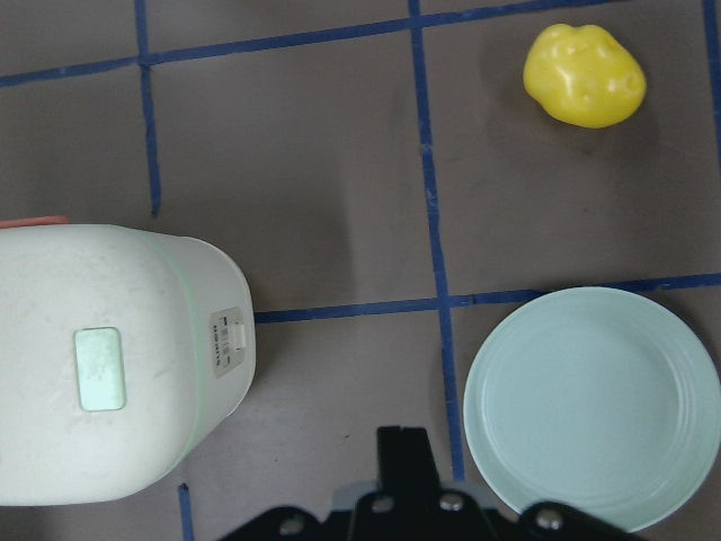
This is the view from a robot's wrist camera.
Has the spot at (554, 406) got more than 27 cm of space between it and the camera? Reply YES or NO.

YES

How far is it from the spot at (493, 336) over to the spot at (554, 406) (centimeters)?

It comes to 8.1 cm.

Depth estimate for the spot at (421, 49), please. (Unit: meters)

Depth: 0.447 m.

